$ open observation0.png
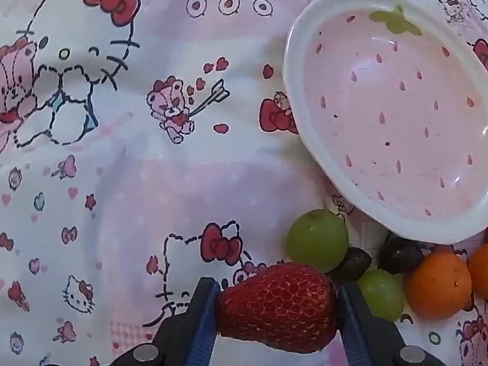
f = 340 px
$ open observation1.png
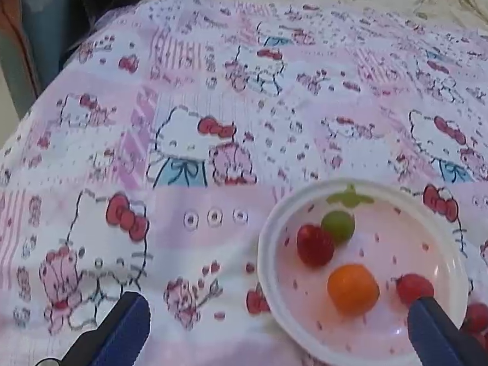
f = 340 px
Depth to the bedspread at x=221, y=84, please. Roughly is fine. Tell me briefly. Maybe 43cm.
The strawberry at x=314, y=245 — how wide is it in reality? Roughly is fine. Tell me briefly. The strawberry at x=314, y=245: about 3cm.
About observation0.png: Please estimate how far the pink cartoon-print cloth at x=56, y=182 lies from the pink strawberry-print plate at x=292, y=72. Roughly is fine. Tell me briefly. The distance is about 14cm.
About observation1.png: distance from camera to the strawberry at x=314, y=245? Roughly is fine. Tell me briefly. Maybe 28cm.
